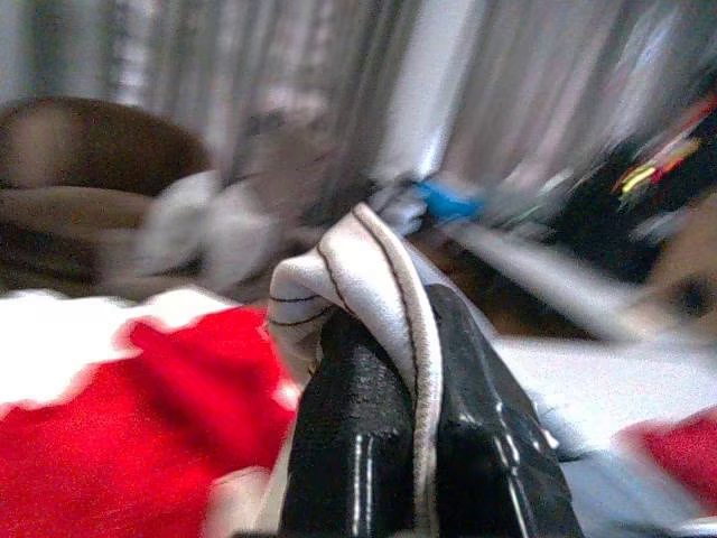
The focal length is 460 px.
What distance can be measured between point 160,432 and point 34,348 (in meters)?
0.164

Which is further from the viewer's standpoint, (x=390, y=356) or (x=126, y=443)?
(x=126, y=443)

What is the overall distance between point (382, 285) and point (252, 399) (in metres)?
0.315

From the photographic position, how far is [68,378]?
1.255ft

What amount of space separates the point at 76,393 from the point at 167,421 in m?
0.075

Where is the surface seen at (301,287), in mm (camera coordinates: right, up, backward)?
(-11, -3, -90)

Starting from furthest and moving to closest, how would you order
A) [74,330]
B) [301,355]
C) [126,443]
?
1. [74,330]
2. [126,443]
3. [301,355]

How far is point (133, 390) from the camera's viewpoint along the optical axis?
36.5 centimetres

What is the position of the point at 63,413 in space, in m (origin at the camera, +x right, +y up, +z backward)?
(-0.218, -0.105, -0.333)

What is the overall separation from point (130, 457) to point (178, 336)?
0.106m

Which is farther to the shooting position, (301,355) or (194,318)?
(194,318)

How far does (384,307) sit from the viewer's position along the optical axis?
0.222ft

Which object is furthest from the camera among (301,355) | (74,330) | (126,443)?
(74,330)

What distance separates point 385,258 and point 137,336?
0.364 meters

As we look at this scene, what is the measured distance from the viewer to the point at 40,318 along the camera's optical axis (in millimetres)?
447

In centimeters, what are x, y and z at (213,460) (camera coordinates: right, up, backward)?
(-10.7, -13.8, -33.0)

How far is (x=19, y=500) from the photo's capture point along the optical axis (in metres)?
0.266

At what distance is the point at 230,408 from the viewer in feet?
1.152

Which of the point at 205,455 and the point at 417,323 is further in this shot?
the point at 205,455

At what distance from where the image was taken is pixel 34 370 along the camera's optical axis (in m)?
0.380

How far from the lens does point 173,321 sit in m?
0.481

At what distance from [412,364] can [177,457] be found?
0.322 metres

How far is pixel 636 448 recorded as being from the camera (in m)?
0.557
